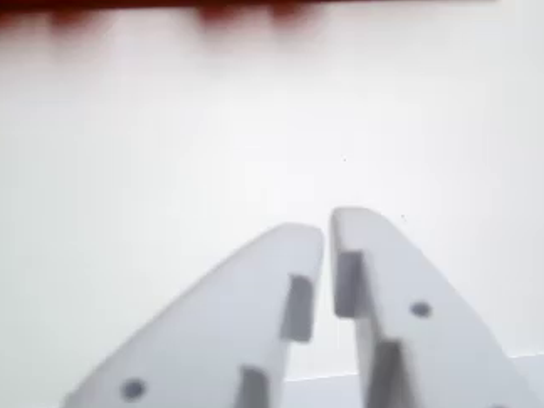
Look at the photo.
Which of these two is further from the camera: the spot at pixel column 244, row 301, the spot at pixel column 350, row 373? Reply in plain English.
For the spot at pixel column 244, row 301 versus the spot at pixel column 350, row 373, the deeper object is the spot at pixel column 350, row 373.

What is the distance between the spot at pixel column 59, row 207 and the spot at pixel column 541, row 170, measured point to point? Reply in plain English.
The vector from the spot at pixel column 59, row 207 to the spot at pixel column 541, row 170 has a length of 7.6 inches.

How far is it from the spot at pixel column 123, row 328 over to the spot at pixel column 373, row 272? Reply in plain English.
The distance of the spot at pixel column 123, row 328 from the spot at pixel column 373, row 272 is about 5.5 inches.

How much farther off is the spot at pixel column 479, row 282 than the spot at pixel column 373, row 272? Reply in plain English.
The offset in depth of the spot at pixel column 479, row 282 relative to the spot at pixel column 373, row 272 is 5.3 inches.

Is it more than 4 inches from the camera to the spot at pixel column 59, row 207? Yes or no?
Yes

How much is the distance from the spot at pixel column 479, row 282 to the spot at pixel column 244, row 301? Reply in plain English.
The Euclidean distance from the spot at pixel column 479, row 282 to the spot at pixel column 244, row 301 measures 6.5 inches.

